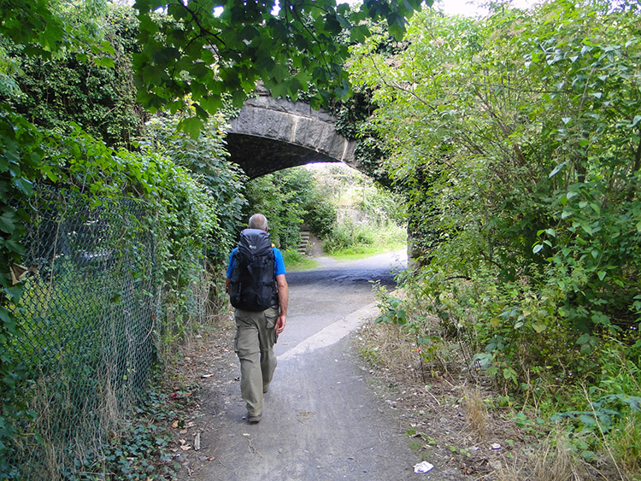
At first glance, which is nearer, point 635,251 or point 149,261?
point 635,251

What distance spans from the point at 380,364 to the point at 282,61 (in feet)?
12.6

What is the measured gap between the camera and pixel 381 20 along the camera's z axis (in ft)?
9.02

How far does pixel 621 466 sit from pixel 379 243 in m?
25.0

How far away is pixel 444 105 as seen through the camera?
4266 millimetres

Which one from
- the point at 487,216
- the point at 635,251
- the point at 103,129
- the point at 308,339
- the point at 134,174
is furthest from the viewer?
the point at 103,129

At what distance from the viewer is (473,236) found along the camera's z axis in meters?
4.40

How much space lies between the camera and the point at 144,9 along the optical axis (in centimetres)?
241

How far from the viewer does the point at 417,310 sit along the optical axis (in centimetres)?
583

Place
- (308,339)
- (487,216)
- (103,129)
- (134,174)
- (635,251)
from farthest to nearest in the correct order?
(103,129)
(308,339)
(487,216)
(134,174)
(635,251)

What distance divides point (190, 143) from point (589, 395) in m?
6.48

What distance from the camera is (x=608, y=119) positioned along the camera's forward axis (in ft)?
10.3

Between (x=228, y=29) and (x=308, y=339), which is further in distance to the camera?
(x=308, y=339)

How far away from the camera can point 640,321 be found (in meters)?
3.22

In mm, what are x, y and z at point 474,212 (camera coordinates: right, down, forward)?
(1666, -305, 4461)

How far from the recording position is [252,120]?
11500 millimetres

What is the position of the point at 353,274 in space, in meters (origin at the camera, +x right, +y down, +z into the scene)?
(1.17, 1.22, 14.70)

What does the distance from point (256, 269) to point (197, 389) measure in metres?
1.82

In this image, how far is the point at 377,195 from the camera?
28.9 m

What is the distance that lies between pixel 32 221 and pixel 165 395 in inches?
100

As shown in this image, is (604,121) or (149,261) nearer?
(604,121)

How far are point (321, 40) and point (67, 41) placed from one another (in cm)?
244

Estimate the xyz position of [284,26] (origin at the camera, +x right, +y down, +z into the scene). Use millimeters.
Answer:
(-215, -1267, 2449)
